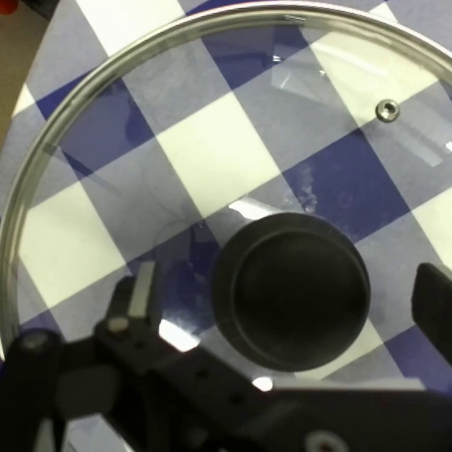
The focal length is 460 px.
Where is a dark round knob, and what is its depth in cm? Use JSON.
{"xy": [289, 275], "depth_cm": 15.6}
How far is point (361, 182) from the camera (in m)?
0.207
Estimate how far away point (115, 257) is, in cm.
21.0
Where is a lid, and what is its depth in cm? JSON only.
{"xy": [283, 112], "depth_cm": 20.8}
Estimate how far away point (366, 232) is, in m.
0.206
